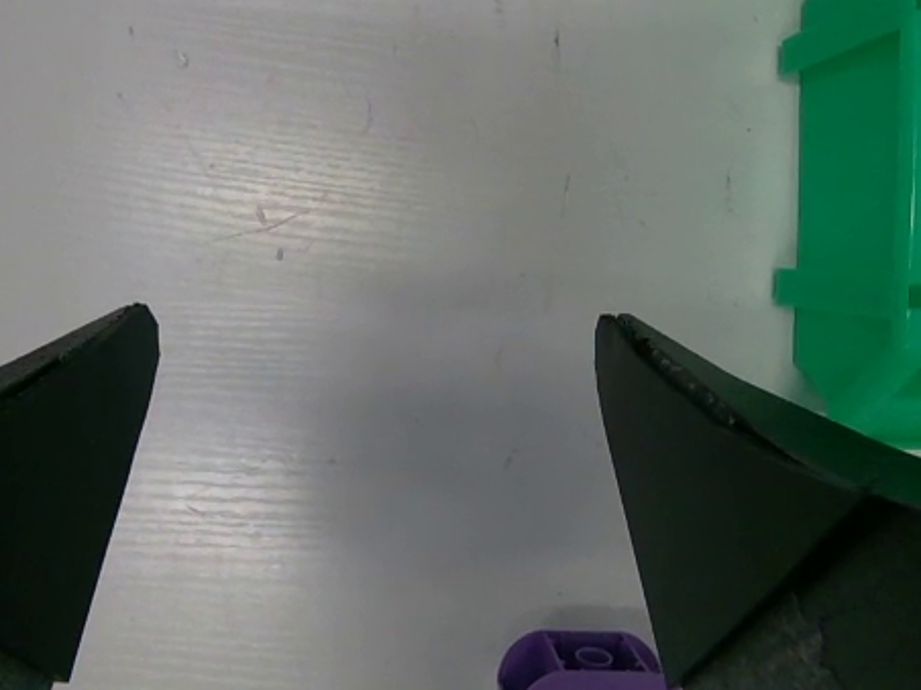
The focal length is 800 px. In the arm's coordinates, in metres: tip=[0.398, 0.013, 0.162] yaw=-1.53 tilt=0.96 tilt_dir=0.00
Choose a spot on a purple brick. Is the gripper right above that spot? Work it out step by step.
Purple brick: at (581, 670)
Going straight down, the gripper lands at: (370, 311)
Error right in the picture: about 0.074 m
Error up in the picture: about -0.122 m
Picture right, in the arm's axes = (cos(yaw), sin(yaw)) = (cos(-1.53), sin(-1.53)) = (0.041, -0.999)
Picture up, in the arm's axes = (-sin(yaw), cos(yaw)) = (0.999, 0.041)
Move = error right * picture right + error up * picture up = 0.074 * (0.041, -0.999) + (-0.122) * (0.999, 0.041) = (-0.119, -0.079) m
New position = tip + move = (0.398, 0.013) + (-0.119, -0.079) = (0.279, -0.066) m
Distance to move = sqrt((-0.119)^2 + (-0.079)^2) = 0.143 m
Lined up (within 0.02 m)? 0.143 >= 0.02, so no
